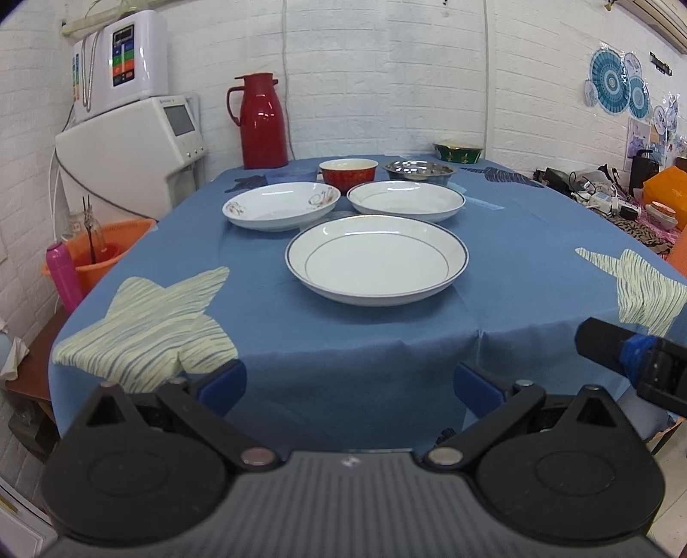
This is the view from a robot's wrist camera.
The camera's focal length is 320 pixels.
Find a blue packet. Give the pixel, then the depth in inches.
not visible
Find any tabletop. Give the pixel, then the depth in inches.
(386, 343), 9.4 in
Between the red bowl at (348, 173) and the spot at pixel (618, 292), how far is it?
17.6 in
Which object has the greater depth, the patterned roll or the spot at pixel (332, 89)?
not found
